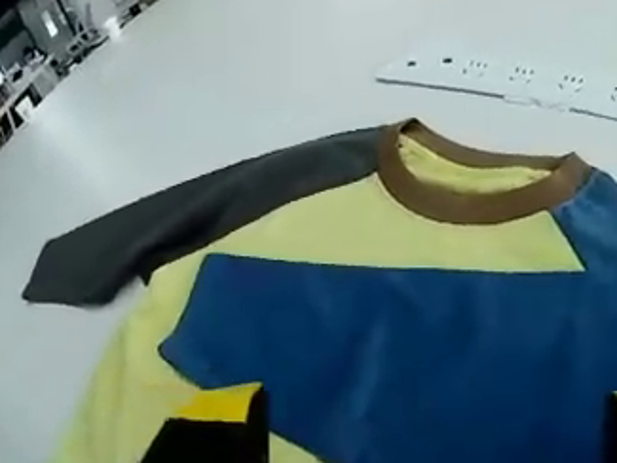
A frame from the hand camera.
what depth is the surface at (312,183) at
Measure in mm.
Approx. 286 mm.
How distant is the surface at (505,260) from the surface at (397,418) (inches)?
Approx. 3.8 in.
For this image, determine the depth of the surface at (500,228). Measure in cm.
Approx. 19.9 cm.
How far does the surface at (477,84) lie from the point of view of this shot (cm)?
Approx. 28.8 cm.
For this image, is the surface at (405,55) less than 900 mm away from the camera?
Yep.
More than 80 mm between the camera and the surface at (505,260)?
Yep.
